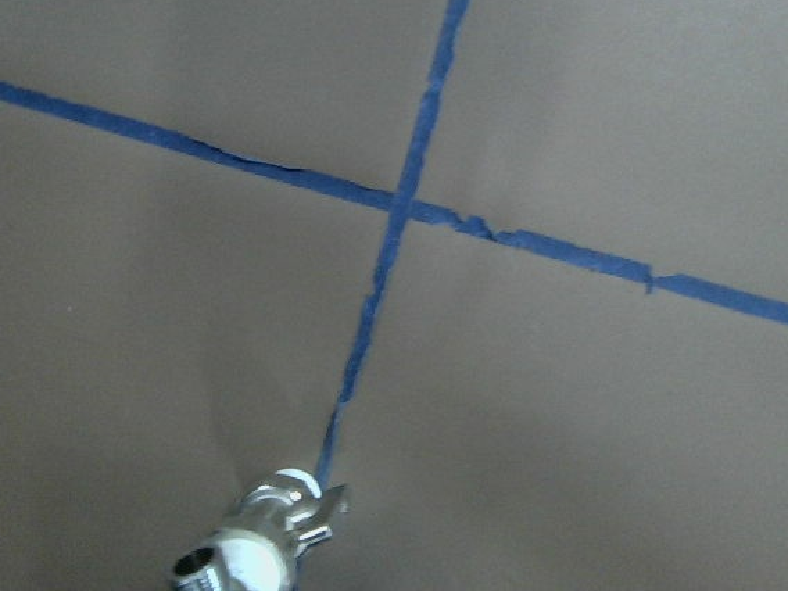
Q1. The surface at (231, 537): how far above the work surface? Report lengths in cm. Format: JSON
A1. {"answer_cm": 8}

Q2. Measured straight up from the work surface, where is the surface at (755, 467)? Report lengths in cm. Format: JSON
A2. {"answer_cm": 0}

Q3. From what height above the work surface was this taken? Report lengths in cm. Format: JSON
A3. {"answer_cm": 32}

